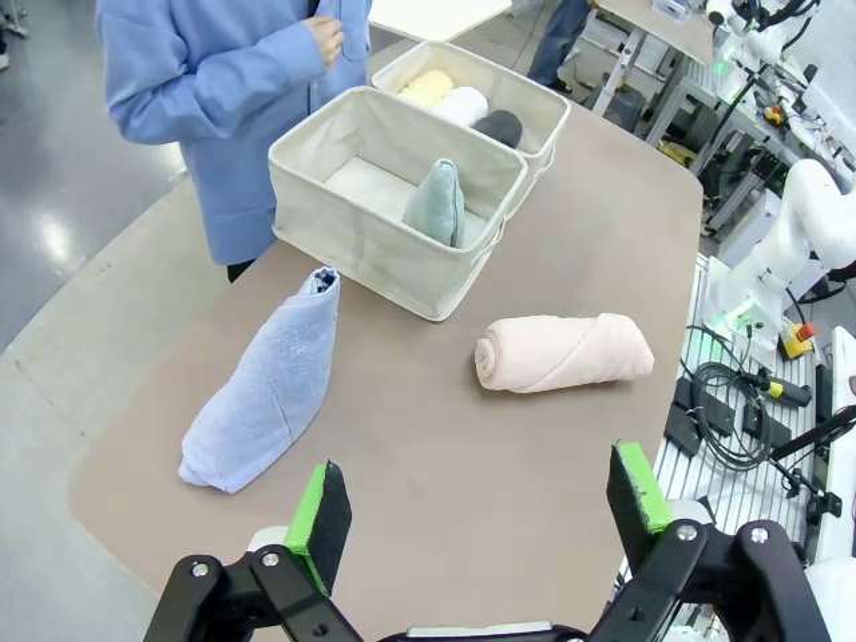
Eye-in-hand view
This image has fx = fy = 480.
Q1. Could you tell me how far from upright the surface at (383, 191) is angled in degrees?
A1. 89

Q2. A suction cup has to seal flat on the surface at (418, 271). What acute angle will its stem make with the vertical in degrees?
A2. 88

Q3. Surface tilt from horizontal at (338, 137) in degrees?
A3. 83

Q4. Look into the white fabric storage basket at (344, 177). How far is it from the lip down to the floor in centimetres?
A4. 13.1

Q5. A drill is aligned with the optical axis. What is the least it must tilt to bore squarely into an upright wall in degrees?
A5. 56

